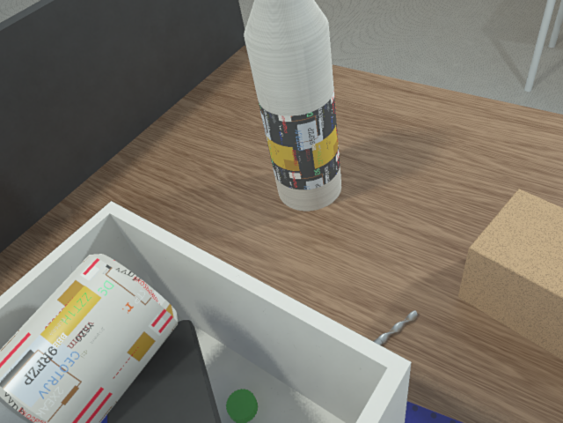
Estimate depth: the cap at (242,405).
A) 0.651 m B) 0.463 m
B
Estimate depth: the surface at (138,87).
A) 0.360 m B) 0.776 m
B
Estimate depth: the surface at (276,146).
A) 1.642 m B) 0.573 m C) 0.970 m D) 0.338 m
B
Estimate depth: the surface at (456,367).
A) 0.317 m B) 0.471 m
B
